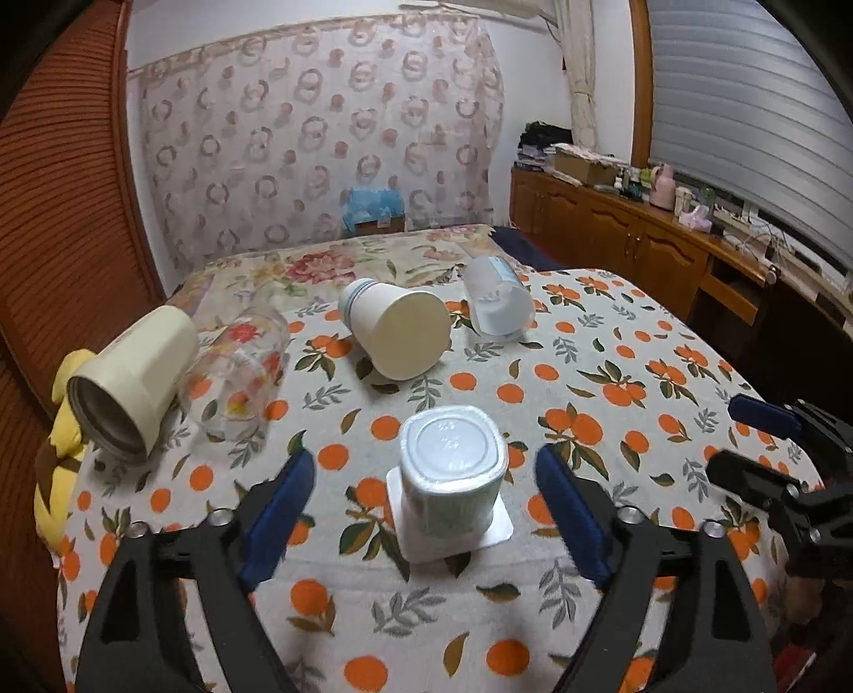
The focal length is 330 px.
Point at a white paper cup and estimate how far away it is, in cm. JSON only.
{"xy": [401, 325], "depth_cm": 23.0}
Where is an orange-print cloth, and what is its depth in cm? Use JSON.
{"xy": [608, 378], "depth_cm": 25.4}
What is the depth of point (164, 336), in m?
0.213
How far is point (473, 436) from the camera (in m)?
0.141
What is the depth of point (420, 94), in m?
1.513
